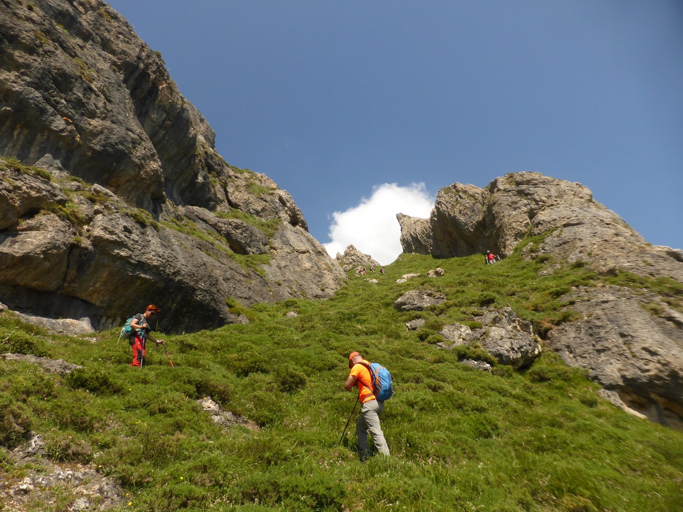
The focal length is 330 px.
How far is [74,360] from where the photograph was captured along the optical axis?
10883 millimetres

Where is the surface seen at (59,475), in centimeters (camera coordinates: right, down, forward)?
(-531, 413, 618)

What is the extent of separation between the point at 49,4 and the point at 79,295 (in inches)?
1042

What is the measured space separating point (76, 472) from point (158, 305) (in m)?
14.9

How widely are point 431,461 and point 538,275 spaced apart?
24347 millimetres

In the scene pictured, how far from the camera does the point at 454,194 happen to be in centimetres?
5178

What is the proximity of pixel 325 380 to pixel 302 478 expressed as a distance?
758cm

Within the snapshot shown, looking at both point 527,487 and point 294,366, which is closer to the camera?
point 527,487

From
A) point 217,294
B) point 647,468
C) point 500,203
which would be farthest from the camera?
point 500,203

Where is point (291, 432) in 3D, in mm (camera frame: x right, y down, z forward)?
(-1537, 5442, 10133)

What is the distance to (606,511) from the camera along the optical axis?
262 inches

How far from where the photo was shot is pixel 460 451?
31.0 ft

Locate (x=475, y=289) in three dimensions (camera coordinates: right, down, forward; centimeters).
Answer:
(1101, 279, 2698)

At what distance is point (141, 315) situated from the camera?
14.1m

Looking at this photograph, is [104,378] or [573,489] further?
[104,378]

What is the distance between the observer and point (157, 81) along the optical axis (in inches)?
1460

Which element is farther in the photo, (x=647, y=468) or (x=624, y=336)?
(x=624, y=336)

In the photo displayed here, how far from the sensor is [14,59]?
20.8m

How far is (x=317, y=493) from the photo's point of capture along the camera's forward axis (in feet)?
22.2

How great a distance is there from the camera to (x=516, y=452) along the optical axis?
30.7 ft

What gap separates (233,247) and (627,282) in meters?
34.5

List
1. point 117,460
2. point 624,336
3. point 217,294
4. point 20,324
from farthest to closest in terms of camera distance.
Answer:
point 217,294 > point 624,336 > point 20,324 > point 117,460

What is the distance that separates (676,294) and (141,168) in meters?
39.6
